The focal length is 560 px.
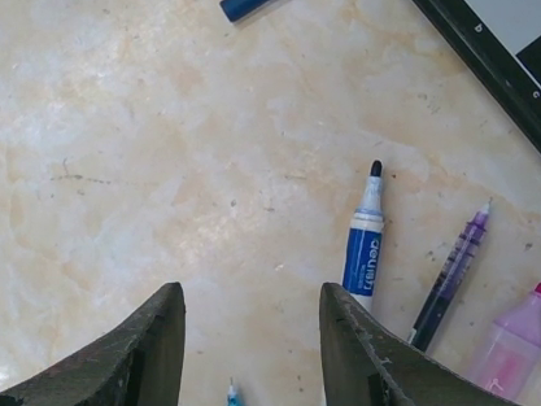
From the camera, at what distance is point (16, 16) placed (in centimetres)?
29.3

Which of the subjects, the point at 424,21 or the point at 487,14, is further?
the point at 424,21

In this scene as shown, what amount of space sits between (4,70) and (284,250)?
0.174 m

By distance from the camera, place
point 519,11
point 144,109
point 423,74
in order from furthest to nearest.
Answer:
1. point 144,109
2. point 423,74
3. point 519,11

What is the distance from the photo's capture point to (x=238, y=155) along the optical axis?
10.51 inches

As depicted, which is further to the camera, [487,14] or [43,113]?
[43,113]

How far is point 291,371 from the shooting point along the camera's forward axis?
0.841 ft

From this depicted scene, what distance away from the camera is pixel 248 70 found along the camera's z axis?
26.9cm

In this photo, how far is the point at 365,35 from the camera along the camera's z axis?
0.260 metres

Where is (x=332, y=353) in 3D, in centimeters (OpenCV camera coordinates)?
(1.3, 3.2, 11.8)

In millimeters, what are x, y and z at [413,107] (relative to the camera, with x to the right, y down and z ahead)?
(64, -43, 254)

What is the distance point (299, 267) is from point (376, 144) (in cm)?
6.6

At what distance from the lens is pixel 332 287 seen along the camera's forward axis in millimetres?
148

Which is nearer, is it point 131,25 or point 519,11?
point 519,11

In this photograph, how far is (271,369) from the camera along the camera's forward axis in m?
0.258

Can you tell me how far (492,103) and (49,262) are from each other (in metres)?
0.224

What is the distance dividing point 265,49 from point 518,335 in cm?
16.9

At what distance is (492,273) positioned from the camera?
0.800 ft

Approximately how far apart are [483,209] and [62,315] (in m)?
0.206

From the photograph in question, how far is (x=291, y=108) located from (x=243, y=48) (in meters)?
0.038

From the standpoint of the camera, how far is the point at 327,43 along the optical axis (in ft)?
0.862

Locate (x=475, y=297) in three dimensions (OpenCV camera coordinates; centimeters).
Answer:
(9.0, 4.2, 24.4)

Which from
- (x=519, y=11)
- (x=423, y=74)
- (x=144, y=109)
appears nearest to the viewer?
(x=519, y=11)
